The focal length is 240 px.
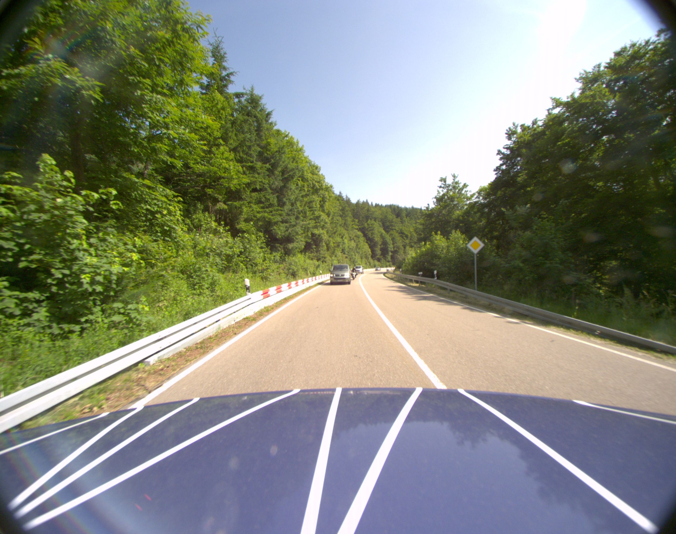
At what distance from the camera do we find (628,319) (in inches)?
264

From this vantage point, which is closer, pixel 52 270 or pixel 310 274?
pixel 52 270

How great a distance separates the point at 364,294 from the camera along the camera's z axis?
14.0 meters

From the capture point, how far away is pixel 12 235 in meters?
4.62

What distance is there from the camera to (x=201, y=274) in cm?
893

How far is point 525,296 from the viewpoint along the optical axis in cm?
1047

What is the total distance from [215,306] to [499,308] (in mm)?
10554

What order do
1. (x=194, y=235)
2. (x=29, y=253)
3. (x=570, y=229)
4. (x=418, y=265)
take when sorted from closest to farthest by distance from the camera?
(x=29, y=253), (x=570, y=229), (x=194, y=235), (x=418, y=265)

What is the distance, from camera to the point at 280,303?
11193 mm

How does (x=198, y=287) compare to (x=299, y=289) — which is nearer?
(x=198, y=287)

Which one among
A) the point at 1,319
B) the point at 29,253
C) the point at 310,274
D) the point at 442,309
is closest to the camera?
the point at 1,319

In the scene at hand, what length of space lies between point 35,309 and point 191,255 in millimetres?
7648

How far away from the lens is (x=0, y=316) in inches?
140

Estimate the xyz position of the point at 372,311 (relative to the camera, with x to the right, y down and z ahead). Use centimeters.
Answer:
(121, 154, 877)

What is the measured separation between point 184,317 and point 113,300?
1700mm

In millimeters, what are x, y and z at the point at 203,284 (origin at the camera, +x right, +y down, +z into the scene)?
(-5101, 547, 8889)

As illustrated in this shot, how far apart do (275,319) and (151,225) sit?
5.88m

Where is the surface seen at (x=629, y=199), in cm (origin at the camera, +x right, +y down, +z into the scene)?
(1475, -357, 1207)

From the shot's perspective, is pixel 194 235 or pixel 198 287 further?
pixel 194 235

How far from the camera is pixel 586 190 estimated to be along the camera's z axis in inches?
554

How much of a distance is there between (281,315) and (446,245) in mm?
17946

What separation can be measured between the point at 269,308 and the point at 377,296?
5.93 m

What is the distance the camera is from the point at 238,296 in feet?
36.1
